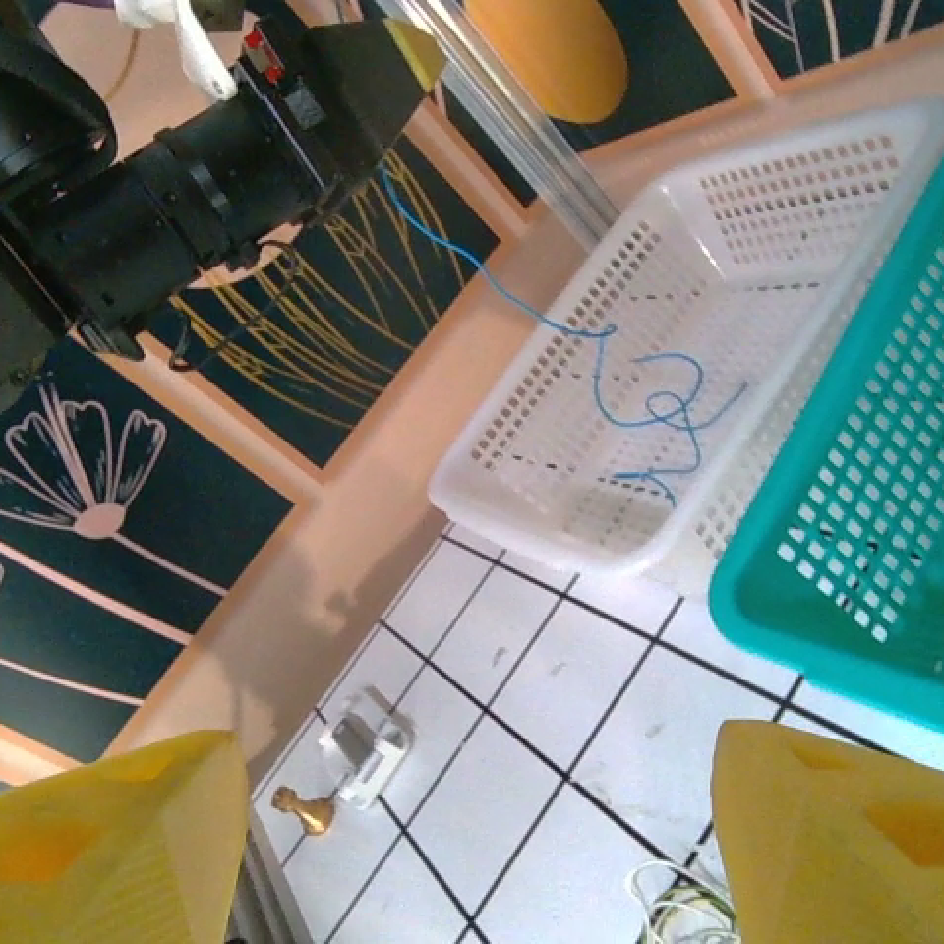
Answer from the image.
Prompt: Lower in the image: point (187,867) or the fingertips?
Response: point (187,867)

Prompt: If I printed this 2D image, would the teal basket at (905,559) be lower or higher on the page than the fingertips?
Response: higher

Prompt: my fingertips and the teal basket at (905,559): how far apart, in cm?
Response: 35.1 cm

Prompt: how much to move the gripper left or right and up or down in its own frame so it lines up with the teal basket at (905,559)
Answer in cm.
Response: right: 21.3 cm, down: 12.7 cm

